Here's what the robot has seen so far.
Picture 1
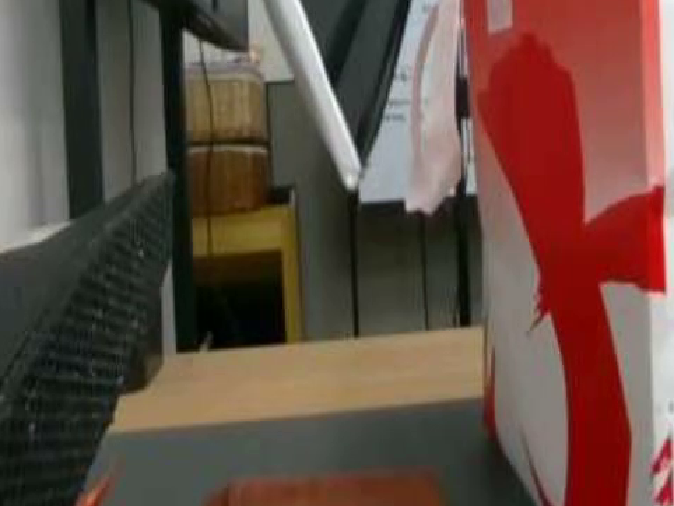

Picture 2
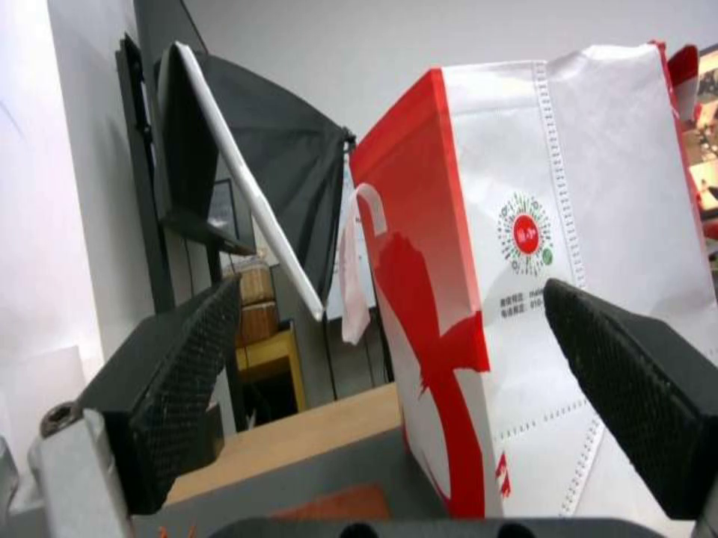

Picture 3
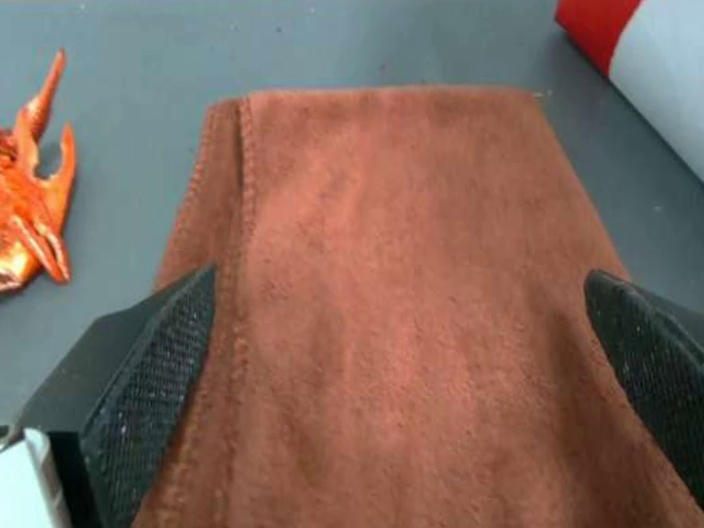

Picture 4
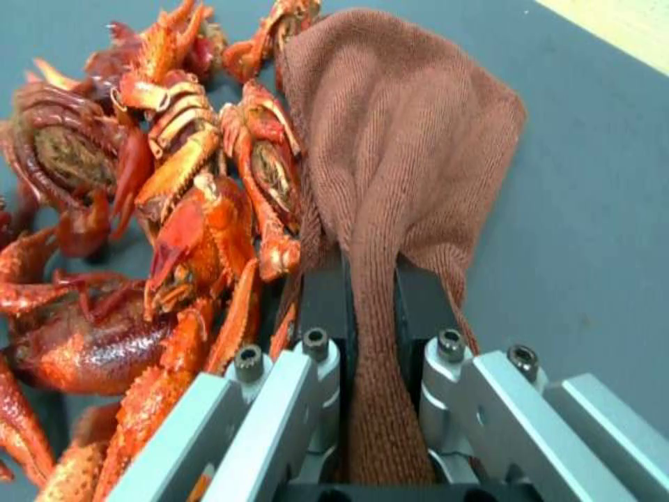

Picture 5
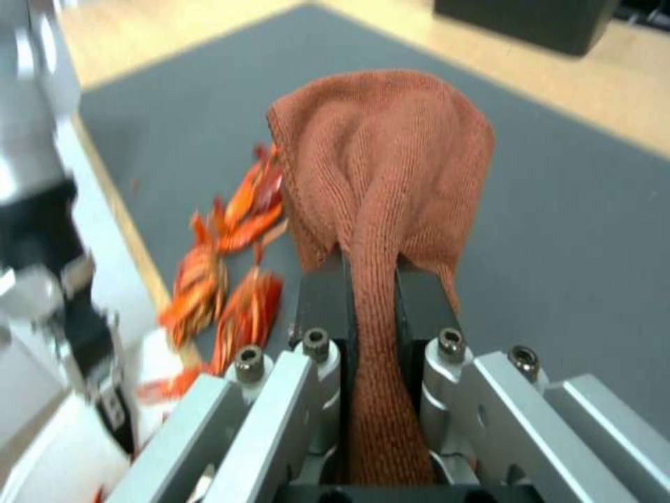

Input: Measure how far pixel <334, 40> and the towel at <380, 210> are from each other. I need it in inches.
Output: 17.5 inches
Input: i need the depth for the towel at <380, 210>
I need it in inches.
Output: 5.1 inches
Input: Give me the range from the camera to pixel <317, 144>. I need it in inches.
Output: 6.3 inches
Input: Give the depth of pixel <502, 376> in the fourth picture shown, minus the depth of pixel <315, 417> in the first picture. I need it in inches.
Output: -26.2 inches
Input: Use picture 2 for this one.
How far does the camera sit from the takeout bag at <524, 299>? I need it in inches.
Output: 11.5 inches
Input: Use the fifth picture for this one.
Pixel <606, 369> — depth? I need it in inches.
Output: 8.1 inches
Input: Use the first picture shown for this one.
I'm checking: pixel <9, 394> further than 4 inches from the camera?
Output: no
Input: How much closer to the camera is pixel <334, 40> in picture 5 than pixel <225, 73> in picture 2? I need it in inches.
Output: 23.7 inches
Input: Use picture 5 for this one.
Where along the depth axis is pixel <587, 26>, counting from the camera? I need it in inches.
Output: 16.9 inches
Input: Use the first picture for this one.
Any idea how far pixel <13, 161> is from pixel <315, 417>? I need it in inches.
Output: 25.8 inches
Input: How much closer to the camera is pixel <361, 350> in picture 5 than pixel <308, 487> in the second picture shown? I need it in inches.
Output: 18.5 inches
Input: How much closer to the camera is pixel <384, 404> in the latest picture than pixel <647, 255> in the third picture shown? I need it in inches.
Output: 2.6 inches
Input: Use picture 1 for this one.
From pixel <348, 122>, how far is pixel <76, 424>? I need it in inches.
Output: 47.1 inches
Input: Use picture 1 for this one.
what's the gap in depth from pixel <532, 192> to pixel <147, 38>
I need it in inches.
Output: 40.3 inches
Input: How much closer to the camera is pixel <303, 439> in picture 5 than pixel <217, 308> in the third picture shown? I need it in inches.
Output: 2.7 inches
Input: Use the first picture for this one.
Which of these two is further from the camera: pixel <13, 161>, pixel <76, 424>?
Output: pixel <13, 161>
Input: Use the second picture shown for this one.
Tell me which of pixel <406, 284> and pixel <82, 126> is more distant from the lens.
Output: pixel <82, 126>
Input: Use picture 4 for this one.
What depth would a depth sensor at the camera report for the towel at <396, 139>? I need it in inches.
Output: 5.7 inches
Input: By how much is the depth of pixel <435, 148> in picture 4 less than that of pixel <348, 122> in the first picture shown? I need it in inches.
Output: 44.1 inches
